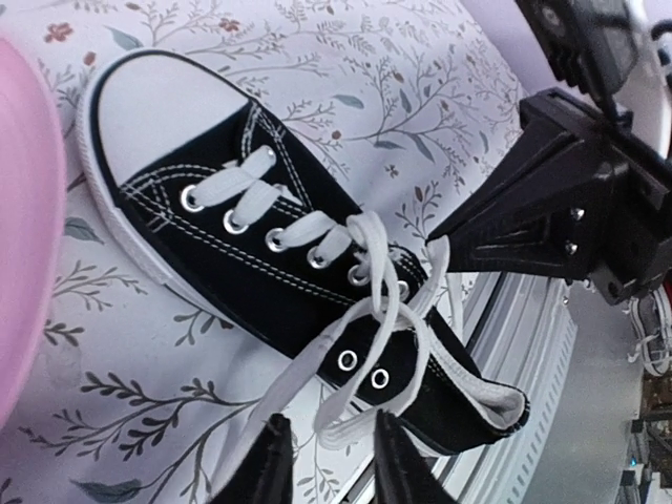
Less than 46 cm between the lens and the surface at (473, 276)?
yep
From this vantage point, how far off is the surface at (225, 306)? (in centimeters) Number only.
12.0
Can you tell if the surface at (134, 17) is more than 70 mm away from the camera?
yep
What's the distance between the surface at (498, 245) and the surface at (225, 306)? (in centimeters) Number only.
11.3
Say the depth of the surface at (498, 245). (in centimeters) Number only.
14.3
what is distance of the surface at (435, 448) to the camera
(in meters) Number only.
0.152
